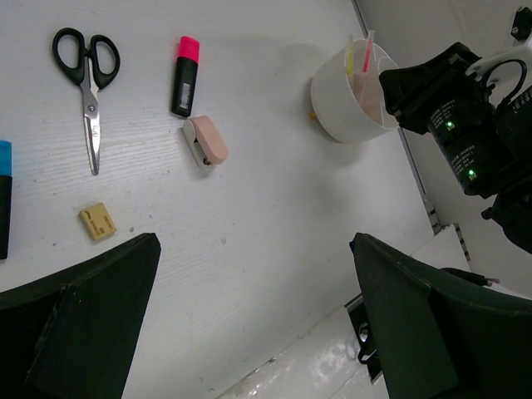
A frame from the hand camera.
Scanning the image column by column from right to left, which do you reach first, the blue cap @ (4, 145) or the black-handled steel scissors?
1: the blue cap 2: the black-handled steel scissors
2: the black-handled steel scissors
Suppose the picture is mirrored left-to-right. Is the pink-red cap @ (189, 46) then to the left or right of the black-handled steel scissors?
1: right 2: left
2: left
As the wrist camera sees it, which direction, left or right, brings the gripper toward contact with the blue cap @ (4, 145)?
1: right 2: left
2: left
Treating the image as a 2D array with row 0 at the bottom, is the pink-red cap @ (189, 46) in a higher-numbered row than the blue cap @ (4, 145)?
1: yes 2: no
1: yes
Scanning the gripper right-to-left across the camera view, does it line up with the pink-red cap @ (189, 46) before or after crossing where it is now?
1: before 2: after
2: after
